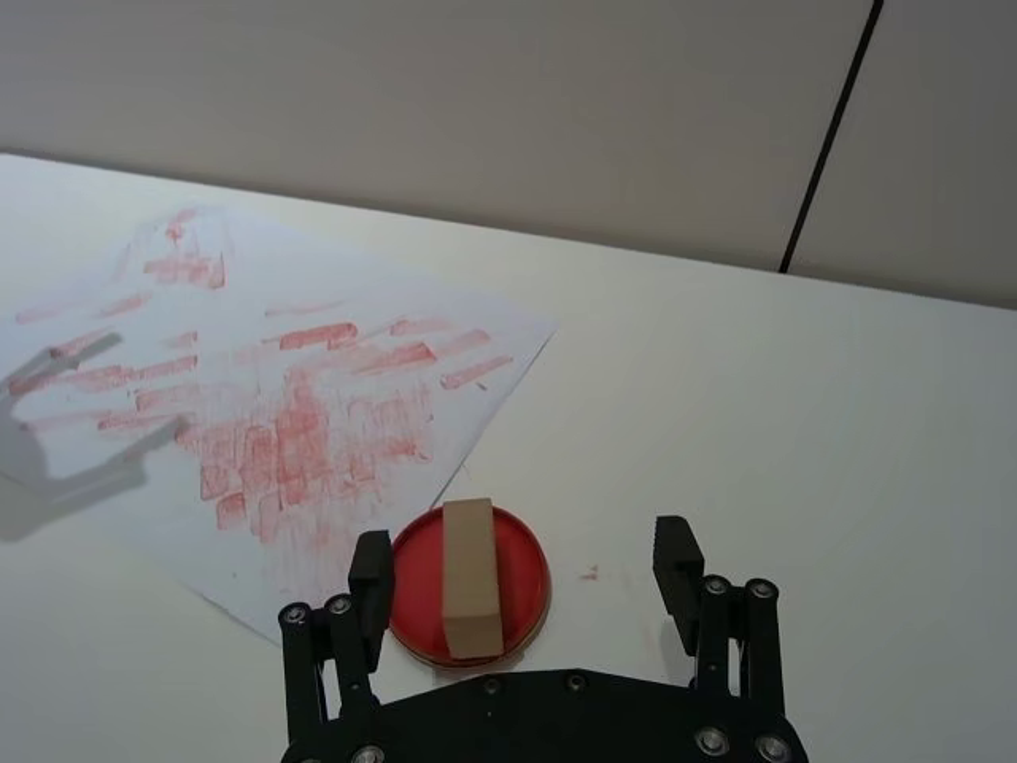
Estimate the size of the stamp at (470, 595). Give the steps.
Real size ~ 5.3 cm
Edge pixels: (463, 499), (475, 656)
Size in the image = sqrt((475 - 463)**2 + (656 - 499)**2) = 157 px
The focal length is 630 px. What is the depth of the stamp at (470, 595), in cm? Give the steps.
Depth = focal length * real size / size in the image = 630 * 5.3 / 157 = 21.3 cm
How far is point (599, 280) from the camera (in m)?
0.365
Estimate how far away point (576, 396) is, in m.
0.312
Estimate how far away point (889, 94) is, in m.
0.283
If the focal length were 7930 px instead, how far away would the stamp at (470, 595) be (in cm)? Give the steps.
Depth = focal length * real size / size in the image = 7930 * 5.3 / 157 = 267.7 cm
